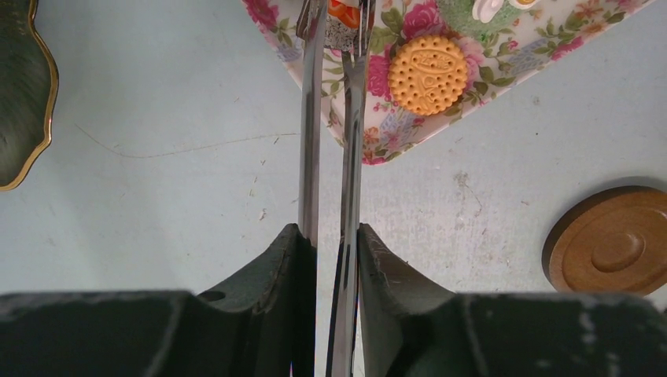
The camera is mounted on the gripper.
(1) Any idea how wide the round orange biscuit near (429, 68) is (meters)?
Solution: About 0.048 m
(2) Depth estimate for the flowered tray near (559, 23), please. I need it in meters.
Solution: About 0.205 m
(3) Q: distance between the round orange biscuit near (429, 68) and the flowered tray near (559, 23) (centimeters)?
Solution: About 8.4 cm
